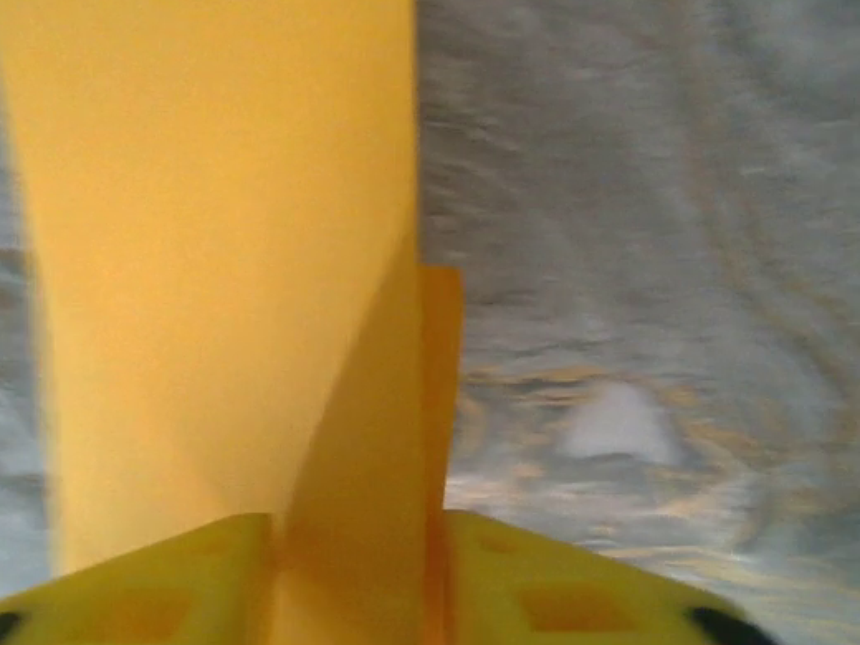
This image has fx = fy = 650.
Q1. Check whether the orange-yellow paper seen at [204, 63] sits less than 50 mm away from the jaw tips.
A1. nope

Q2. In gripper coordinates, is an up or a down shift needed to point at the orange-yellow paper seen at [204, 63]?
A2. up

